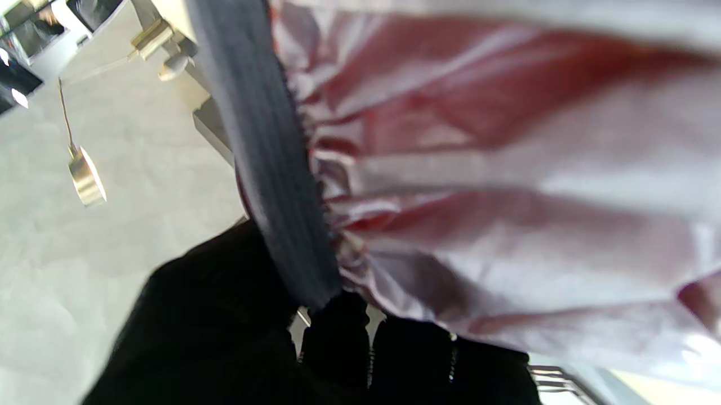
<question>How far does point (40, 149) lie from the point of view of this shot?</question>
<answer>Roughly 29.7 inches.</answer>
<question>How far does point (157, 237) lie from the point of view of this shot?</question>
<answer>Roughly 23.5 inches.</answer>
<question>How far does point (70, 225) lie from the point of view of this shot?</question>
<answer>Roughly 25.4 inches.</answer>
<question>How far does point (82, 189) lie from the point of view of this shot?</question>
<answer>Roughly 27.1 inches.</answer>
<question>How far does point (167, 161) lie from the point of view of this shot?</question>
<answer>Roughly 26.8 inches.</answer>
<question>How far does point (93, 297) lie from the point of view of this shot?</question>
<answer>Roughly 21.9 inches.</answer>
